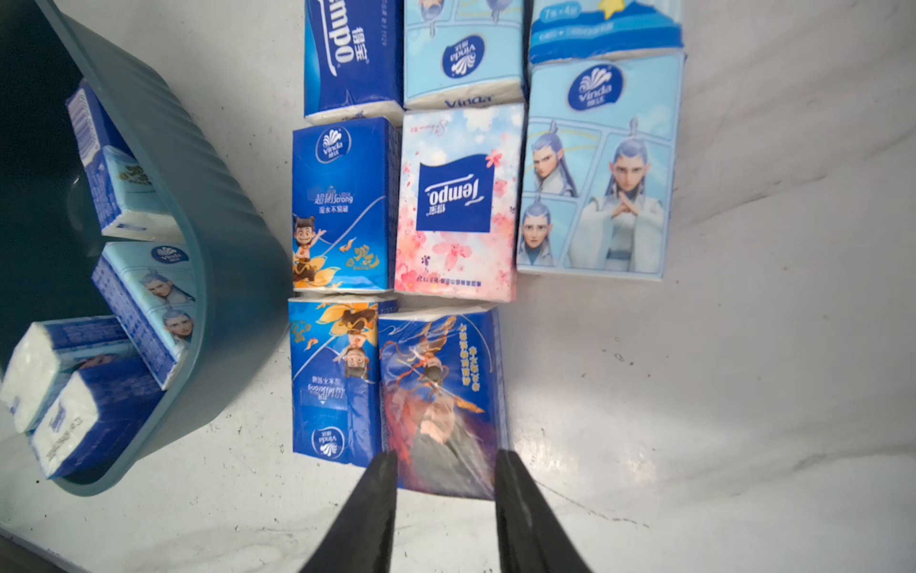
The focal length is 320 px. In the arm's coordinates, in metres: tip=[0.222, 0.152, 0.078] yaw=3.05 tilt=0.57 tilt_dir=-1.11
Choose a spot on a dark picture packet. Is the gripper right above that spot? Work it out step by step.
Dark picture packet: pixel (438, 377)
Spot straight below the gripper: (475, 422)
Gap right in the picture ≈ -0.015 m
Gap up in the picture ≈ 0.016 m
Picture right, in the arm's axes = (cos(yaw), sin(yaw)) = (cos(3.05), sin(3.05)) = (-0.996, 0.091)
Picture up, in the arm's axes = (-sin(yaw), cos(yaw)) = (-0.091, -0.996)
Move = gap right * picture right + gap up * picture up = -0.015 * (-0.996, 0.091) + 0.016 * (-0.091, -0.996) = (0.013, -0.017) m
Goal = tip + move = (0.222, 0.152) + (0.013, -0.017) = (0.235, 0.135) m
Distance to move = sqrt(0.013^2 + (-0.017)^2) = 0.021 m
Lined up (within 0.02 m)? 0.021 >= 0.02, so no
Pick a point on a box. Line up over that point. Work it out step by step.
Box: pixel (217, 278)
Spot straight below the gripper: (475, 422)
Gap right in the picture ≈ -0.102 m
Gap up in the picture ≈ 0.054 m
Picture right, in the arm's axes = (cos(yaw), sin(yaw)) = (cos(3.05), sin(3.05)) = (-0.996, 0.091)
Picture up, in the arm's axes = (-sin(yaw), cos(yaw)) = (-0.091, -0.996)
Move = gap right * picture right + gap up * picture up = -0.102 * (-0.996, 0.091) + 0.054 * (-0.091, -0.996) = (0.097, -0.063) m
Goal = tip + move = (0.222, 0.152) + (0.097, -0.063) = (0.319, 0.089) m
Distance to move = sqrt(0.097^2 + (-0.063)^2) = 0.116 m
Lined up before the move (within 0.02 m)? 0.116 >= 0.02, so no
